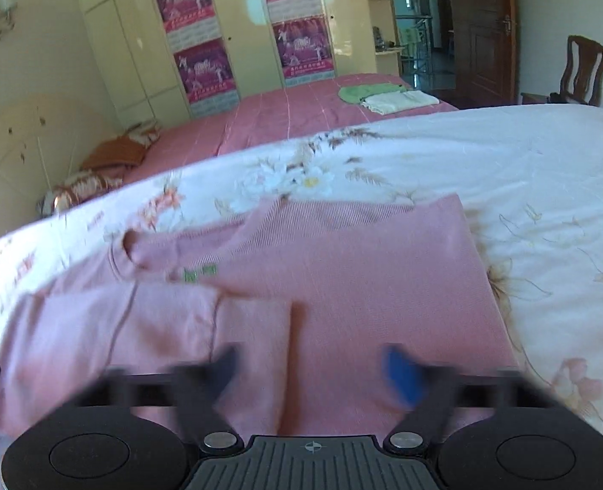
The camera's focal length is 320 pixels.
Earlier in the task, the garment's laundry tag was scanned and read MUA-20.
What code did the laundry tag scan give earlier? MUA-20
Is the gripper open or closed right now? The gripper is open, with a clear gap between its two fingers.
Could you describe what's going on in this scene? A pink long-sleeved garment lies partly folded on a white floral sheet, with a gripper's two black fingers in the foreground. Behind it is another surface with a pink cover, next to pale cabinets with purple-pink posters on them. An open door and a wooden chair are visible toward the right.
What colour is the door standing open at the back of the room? Dark reddish brown
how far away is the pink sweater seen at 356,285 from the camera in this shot About 216 millimeters.
